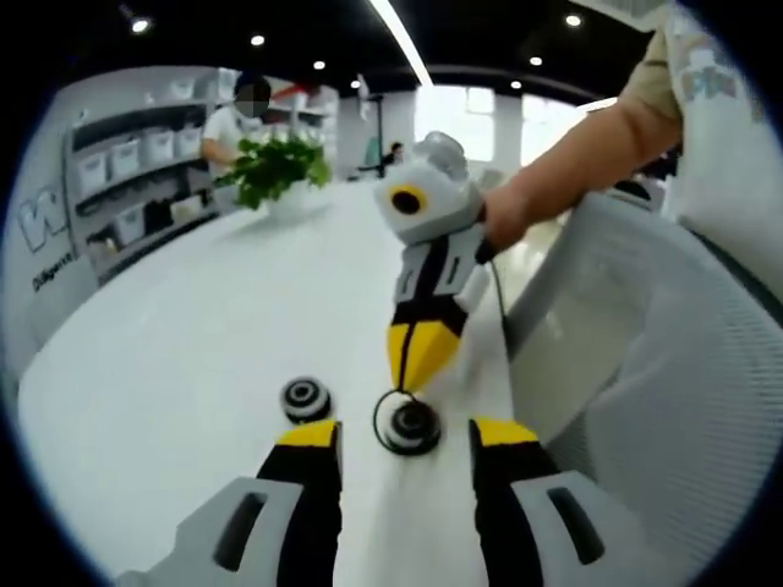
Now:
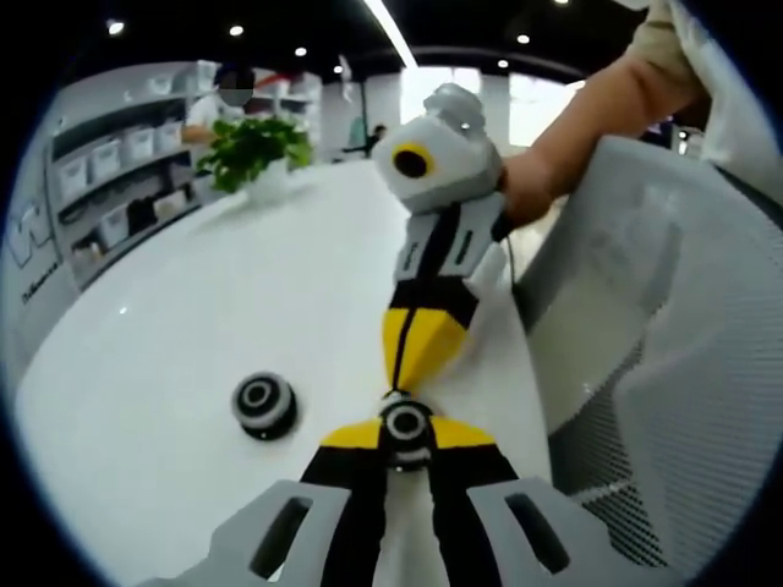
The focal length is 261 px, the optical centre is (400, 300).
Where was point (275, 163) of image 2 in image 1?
[297, 184]
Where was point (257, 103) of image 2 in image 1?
[275, 114]
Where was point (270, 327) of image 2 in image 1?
[304, 340]
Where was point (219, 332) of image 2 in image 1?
[257, 341]
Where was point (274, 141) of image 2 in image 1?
[297, 164]
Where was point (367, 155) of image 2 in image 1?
[381, 175]
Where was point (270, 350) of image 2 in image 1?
[305, 359]
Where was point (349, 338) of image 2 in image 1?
[369, 353]
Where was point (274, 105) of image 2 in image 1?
[292, 117]
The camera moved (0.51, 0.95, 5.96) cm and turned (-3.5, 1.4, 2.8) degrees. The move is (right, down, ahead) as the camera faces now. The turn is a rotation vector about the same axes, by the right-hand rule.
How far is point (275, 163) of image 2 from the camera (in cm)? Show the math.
Same point in image 1: (297, 184)
Lens distortion: too large to triangulate
Depth by eye: about 60.9 cm
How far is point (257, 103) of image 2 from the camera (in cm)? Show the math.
Same point in image 1: (275, 114)
Lens distortion: too large to triangulate
Depth by eye: about 212.6 cm
